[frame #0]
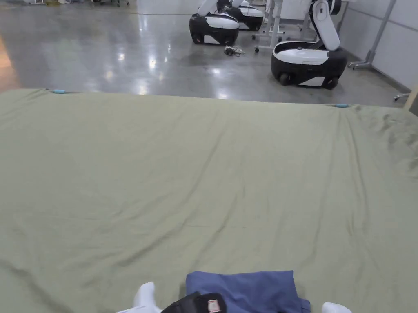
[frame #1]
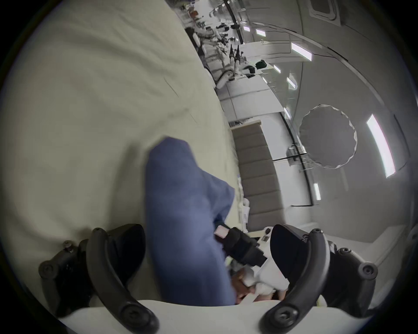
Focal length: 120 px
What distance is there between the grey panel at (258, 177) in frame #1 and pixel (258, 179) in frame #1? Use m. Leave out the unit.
0.03
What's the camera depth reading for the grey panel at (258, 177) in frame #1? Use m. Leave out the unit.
1.08
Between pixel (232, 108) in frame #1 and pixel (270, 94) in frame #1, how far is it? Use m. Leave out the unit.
1.19
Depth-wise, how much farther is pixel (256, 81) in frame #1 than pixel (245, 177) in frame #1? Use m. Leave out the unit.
2.06
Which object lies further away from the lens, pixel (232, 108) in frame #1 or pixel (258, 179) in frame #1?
pixel (232, 108) in frame #1
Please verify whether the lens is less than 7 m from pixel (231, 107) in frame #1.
yes
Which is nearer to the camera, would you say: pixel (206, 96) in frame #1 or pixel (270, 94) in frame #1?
pixel (206, 96) in frame #1
